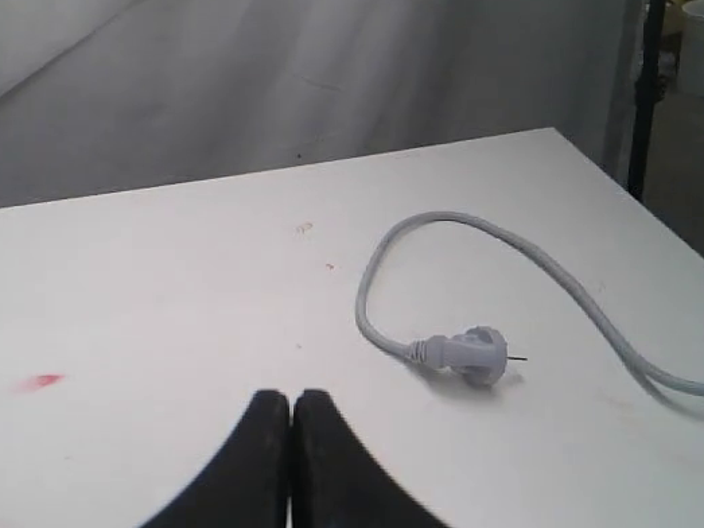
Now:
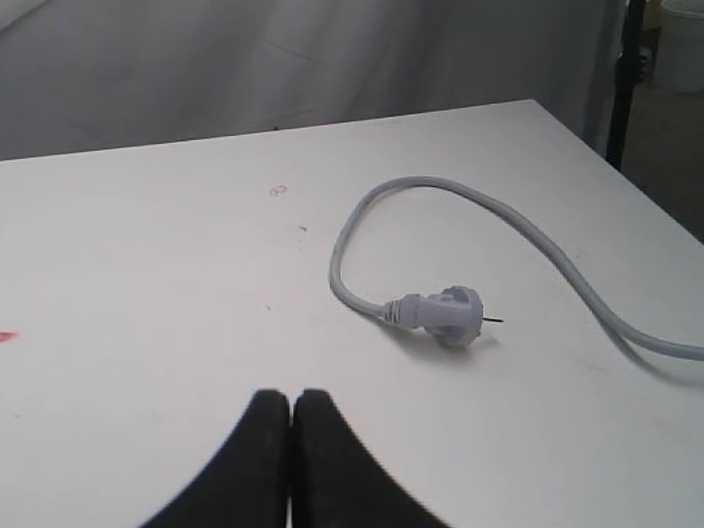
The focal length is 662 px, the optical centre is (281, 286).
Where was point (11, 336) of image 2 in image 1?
[57, 378]
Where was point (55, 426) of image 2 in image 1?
[101, 467]
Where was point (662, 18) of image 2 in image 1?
[684, 22]
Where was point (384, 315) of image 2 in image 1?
[410, 355]
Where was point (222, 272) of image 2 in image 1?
[253, 312]
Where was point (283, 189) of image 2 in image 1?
[309, 226]
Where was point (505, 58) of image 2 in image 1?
[523, 82]
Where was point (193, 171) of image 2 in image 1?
[221, 210]
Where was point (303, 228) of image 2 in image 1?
[329, 265]
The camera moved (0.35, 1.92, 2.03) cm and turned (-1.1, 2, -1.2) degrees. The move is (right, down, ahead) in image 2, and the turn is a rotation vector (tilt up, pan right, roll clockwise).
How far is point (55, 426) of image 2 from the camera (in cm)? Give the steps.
In image 1: (101, 467)
Lens distortion: small
With the camera's turn undone = (101, 467) rotated by (1.1, -2, 1.2) degrees = (73, 451)
Parallax in y = 451 - 426 = 25 px
Pixels from centre = 451 - 286 = 165 px
Depth = (focal length * move down - pixels from centre * move ahead) / parallax = (662 * 1.92 - 165 * 2.03) / 25 = (1271.04 - 334.95) / 25 = 936.09 / 25 = 37.4 cm
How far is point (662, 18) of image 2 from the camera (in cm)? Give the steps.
In image 1: (684, 22)
Lens distortion: small
With the camera's turn undone = (684, 22) rotated by (1.1, -2, 1.2) degrees = (661, 21)
Parallax in y = 21 - 18 = 3 px, too small to triangulate
Depth ~ 218.3 cm
